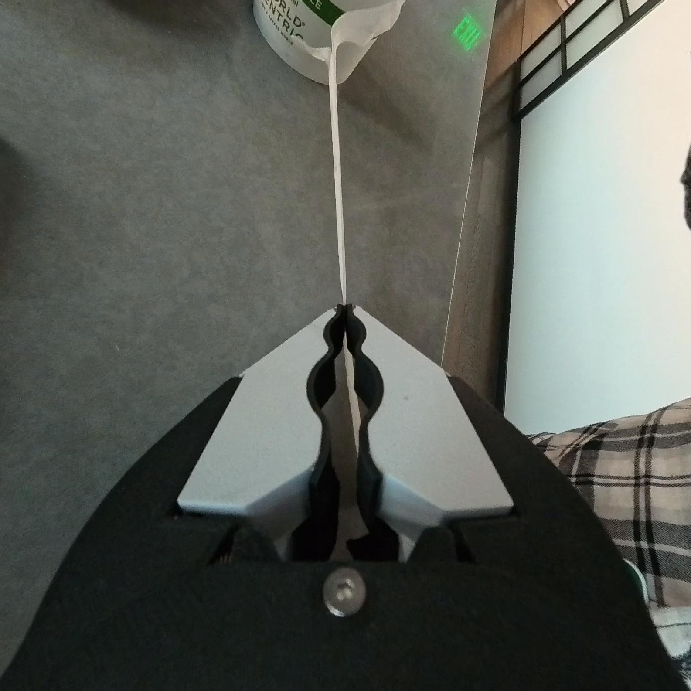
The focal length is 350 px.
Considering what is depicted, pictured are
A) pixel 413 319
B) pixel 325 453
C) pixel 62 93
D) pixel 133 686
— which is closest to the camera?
pixel 133 686

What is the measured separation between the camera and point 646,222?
1628 millimetres

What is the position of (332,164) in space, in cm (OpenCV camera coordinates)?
(-0.7, -10.0, 19.4)

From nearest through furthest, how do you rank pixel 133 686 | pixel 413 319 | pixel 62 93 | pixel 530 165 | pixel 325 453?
pixel 133 686 < pixel 325 453 < pixel 62 93 < pixel 413 319 < pixel 530 165

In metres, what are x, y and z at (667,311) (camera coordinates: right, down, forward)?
(1.297, -0.137, 1.407)

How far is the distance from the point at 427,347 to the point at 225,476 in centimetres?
14.6

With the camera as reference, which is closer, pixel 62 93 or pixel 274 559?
pixel 274 559

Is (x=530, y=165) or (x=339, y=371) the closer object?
(x=339, y=371)

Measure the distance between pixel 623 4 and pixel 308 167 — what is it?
12.004 ft

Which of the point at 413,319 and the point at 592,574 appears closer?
the point at 592,574

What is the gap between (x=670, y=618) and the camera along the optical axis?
12.5 centimetres

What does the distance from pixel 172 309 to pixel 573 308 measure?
201.2cm

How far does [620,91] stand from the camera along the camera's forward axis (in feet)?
6.881

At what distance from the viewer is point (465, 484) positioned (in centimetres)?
6.7

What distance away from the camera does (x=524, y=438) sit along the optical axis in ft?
0.249

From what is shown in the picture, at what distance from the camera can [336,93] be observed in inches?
8.26

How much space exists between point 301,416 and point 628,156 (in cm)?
254.0

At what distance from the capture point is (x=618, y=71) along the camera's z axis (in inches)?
85.58

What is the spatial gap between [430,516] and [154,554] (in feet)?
0.155

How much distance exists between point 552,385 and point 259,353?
6.003 ft

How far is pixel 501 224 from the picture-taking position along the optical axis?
92.38 inches

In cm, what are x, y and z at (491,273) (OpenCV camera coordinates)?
(89.2, -43.9, 214.2)

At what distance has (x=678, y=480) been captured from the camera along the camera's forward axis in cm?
17.0
